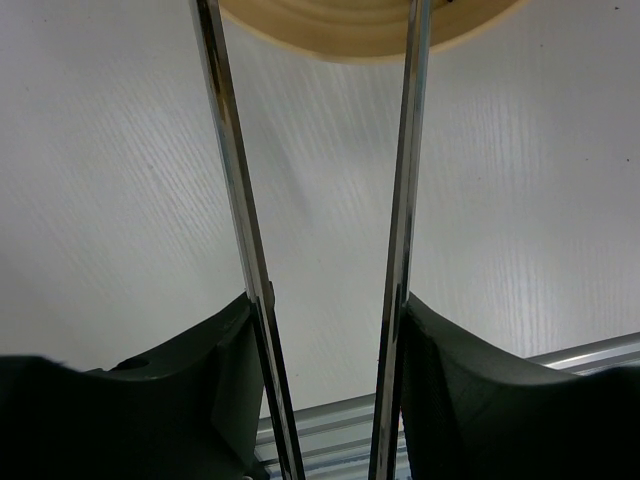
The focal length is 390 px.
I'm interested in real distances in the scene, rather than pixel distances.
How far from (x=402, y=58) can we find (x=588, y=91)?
0.341ft

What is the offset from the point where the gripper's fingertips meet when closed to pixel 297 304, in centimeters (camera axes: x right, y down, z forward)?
(-1.9, 2.3, 11.0)

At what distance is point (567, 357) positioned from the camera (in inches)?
11.31

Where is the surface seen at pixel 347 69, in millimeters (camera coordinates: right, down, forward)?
(11, -82, 187)

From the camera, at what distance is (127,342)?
27.5 cm

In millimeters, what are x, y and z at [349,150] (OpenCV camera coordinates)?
(13, -48, 207)

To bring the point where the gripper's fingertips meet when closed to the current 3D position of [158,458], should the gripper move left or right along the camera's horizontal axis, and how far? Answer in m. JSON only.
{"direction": "left", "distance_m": 0.027}

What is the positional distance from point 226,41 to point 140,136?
67 millimetres

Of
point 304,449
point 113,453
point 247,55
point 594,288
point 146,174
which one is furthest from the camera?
point 304,449

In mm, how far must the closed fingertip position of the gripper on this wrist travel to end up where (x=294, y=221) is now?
86

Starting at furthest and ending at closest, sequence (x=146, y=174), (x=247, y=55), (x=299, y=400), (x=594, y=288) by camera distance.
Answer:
1. (x=299, y=400)
2. (x=594, y=288)
3. (x=146, y=174)
4. (x=247, y=55)

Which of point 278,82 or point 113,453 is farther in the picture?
point 278,82

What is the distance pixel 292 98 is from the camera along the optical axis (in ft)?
0.63

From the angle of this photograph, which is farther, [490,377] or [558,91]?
[558,91]

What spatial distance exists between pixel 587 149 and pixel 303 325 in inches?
7.83

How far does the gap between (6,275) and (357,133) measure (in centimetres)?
23.6

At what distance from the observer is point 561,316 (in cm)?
26.8

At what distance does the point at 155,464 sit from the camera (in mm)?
60

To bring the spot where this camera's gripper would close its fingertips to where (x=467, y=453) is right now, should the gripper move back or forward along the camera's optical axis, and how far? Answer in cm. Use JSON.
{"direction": "back", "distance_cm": 8.5}

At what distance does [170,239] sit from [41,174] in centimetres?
7.5

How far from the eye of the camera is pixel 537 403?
44mm

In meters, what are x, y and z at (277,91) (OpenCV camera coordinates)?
(-0.023, -0.073, 0.192)

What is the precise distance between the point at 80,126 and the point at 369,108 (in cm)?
14.8

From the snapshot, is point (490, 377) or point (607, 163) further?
point (607, 163)

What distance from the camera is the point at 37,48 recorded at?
18.0 centimetres

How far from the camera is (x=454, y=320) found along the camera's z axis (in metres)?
0.27

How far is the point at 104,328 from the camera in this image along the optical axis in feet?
0.88
